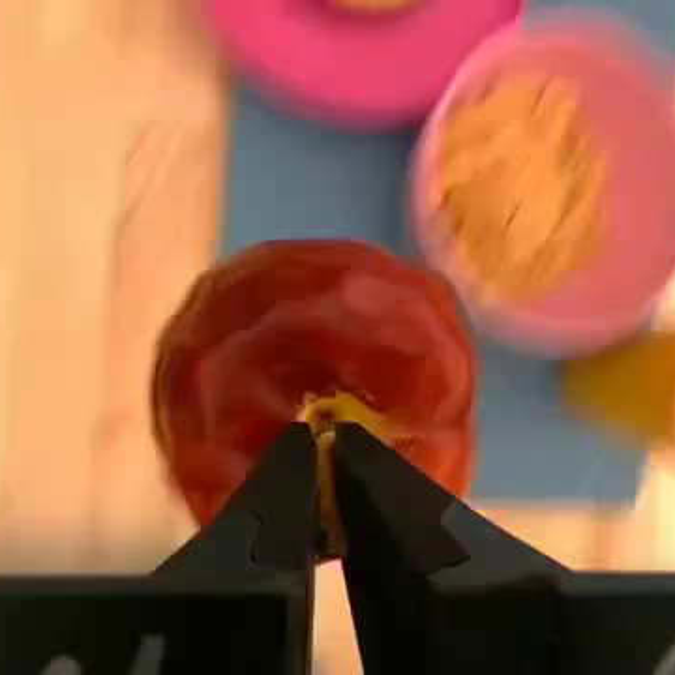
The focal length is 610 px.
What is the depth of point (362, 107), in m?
0.315
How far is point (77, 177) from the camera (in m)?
0.312
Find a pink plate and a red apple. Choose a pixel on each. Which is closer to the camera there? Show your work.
Pink plate: at (360, 68), depth: about 32.5 cm
Red apple: at (315, 327), depth: about 11.7 cm
Depths: 11.7 < 32.5
Answer: red apple
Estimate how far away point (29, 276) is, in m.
0.309
